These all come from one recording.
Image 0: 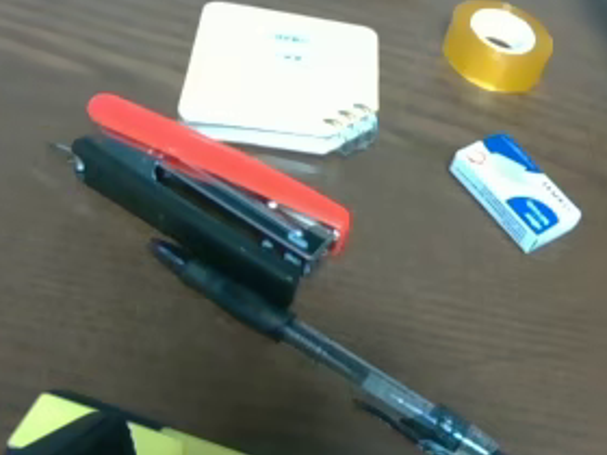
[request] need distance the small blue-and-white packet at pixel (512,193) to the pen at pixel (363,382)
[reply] Around 10.5 centimeters
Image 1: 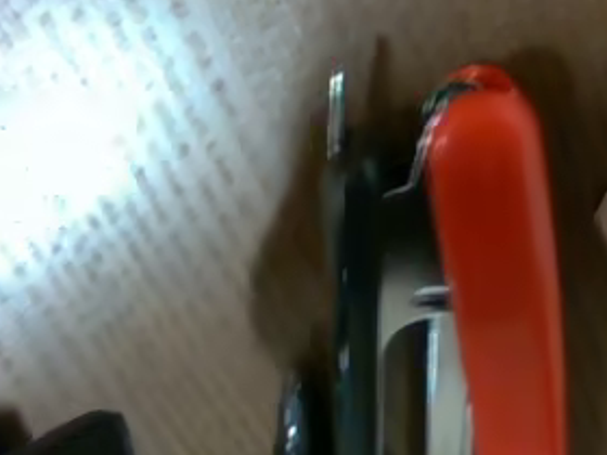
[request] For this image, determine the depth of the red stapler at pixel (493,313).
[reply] Around 9.9 centimeters
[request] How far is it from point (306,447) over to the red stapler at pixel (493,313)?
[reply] Around 4.7 centimeters
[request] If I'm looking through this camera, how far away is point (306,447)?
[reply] Around 12.8 centimeters
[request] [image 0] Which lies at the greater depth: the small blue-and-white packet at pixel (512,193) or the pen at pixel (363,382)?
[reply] The small blue-and-white packet
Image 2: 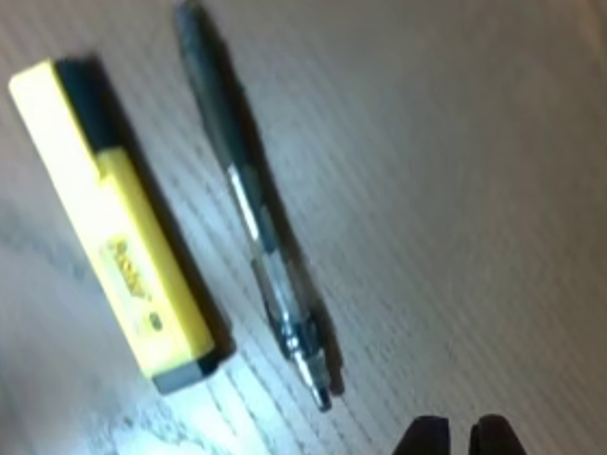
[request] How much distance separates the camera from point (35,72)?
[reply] Around 24.5 centimeters
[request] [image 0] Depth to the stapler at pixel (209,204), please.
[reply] Around 25.6 centimeters
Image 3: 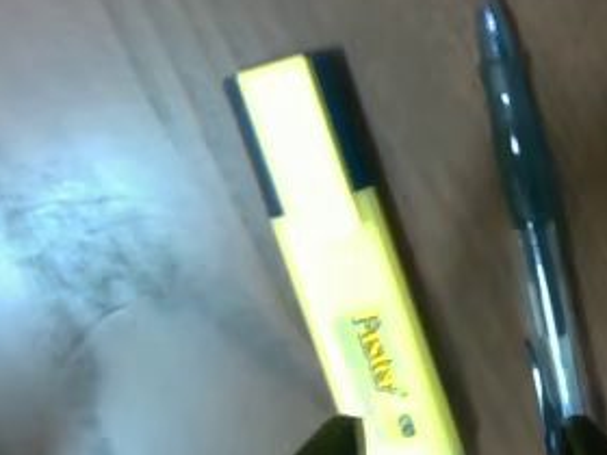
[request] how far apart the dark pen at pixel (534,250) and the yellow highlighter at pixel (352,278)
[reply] Around 4.7 centimeters
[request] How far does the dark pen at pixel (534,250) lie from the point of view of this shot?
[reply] Around 17.2 centimeters
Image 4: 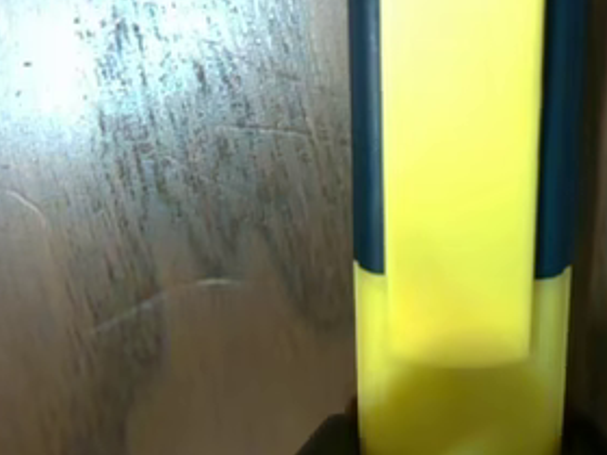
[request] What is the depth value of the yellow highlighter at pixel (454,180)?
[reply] Around 7.0 centimeters
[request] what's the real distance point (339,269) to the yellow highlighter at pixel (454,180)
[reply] Around 2.5 centimeters
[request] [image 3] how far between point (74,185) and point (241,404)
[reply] Around 6.7 centimeters
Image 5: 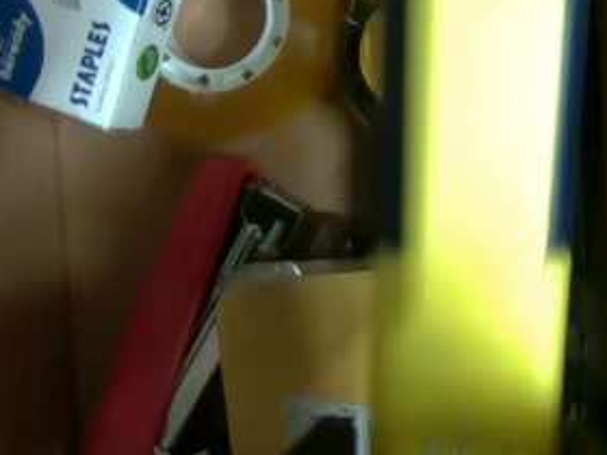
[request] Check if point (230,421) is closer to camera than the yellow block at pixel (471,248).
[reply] No
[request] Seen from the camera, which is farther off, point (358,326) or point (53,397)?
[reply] Point (53,397)
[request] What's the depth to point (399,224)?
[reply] Around 7.4 centimeters
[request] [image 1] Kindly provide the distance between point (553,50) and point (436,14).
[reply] Around 1.9 centimeters
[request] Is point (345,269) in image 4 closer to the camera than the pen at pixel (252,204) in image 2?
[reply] Yes
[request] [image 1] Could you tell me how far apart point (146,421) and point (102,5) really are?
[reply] Around 7.5 centimeters
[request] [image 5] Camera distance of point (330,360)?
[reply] Around 14.8 centimeters
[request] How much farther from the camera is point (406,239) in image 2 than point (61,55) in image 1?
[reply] 11.7 centimeters
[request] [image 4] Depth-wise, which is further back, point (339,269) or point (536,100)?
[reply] Point (339,269)
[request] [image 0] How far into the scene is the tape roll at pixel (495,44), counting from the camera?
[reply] Around 34.6 centimeters
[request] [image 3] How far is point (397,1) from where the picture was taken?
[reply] Around 16.6 centimeters
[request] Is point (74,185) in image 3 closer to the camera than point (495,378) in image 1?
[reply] No
